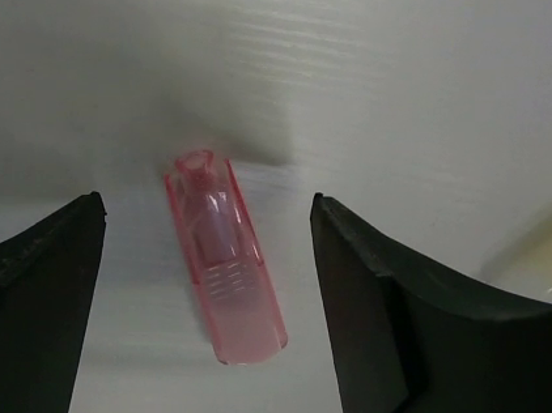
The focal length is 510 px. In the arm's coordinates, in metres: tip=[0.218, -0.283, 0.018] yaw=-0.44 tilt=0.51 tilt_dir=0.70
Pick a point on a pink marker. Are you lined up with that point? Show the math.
Pink marker: at (216, 233)
Going straight down, the gripper lands at: (199, 191)
Gap right in the picture ≈ 0.005 m
Gap up in the picture ≈ -0.015 m
Picture right, in the arm's axes = (cos(yaw), sin(yaw)) = (cos(-0.44), sin(-0.44)) = (0.905, -0.426)
Picture up, in the arm's axes = (-sin(yaw), cos(yaw)) = (0.426, 0.905)
Move = gap right × picture right + gap up × picture up = 0.005 × (0.905, -0.426) + (-0.015) × (0.426, 0.905) = (-0.002, -0.016) m
Goal = tip + move = (0.218, -0.283) + (-0.002, -0.016) = (0.216, -0.299) m
Distance to move = √((-0.002)² + (-0.016)²) = 0.016 m
Lined up (within 0.02 m)? 0.016 < 0.02, so yes
